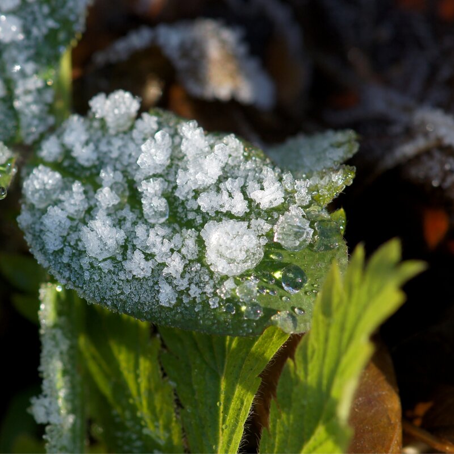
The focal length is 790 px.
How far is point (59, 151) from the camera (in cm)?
9.2
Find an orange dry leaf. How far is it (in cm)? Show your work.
Location: (377, 408)
Edges: (374, 451), (380, 342)
Size in pixels = sqrt((380 - 374)^2 + (451 - 342)^2) = 109 px
Physical size ≈ 1.2 cm
Distance = focal length * physical size / size in pixels = 790 * 1.2 / 109 = 8.7 cm
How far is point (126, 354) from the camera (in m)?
0.09
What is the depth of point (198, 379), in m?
0.08
